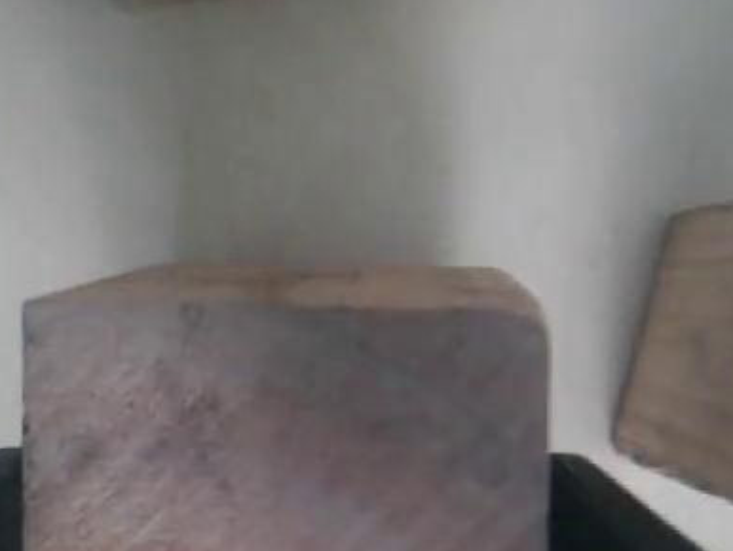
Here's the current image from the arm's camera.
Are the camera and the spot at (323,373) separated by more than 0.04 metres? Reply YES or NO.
YES
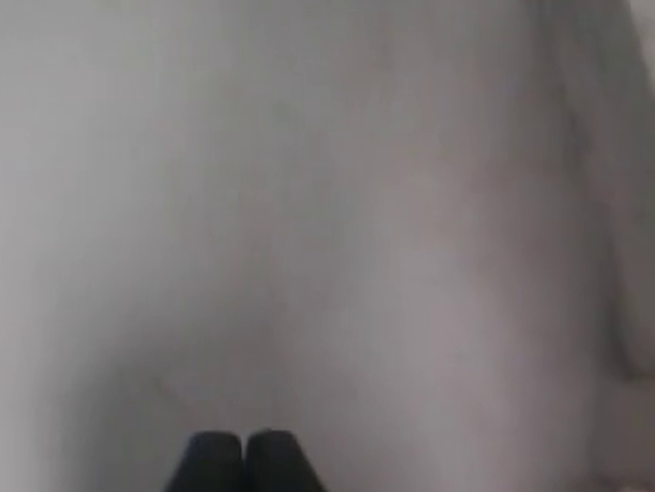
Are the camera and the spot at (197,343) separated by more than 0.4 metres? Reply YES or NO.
NO
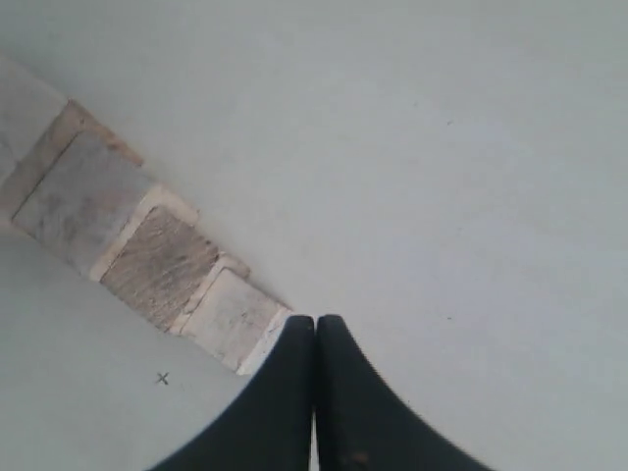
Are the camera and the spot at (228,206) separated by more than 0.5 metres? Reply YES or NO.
NO
